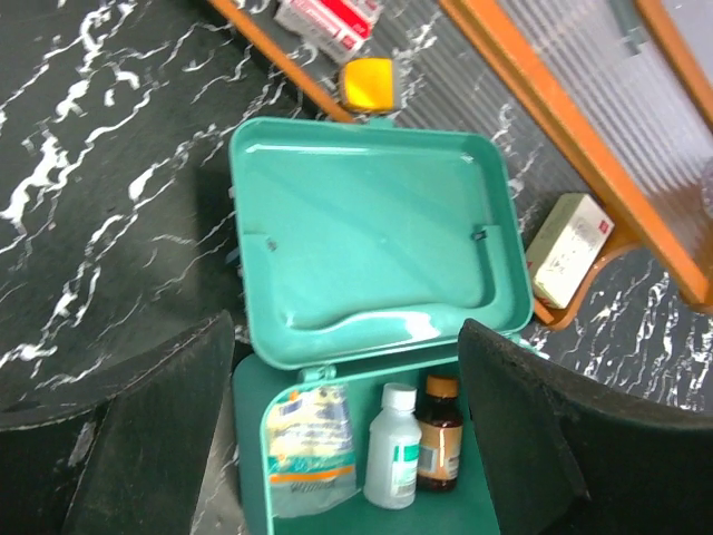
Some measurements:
the medicine kit at pixel (380, 239) along-axis offset from the gripper tips: 5.6 inches.
the medicine kit at pixel (380, 239) offset from gripper (L/R): Right 0.9 inches.
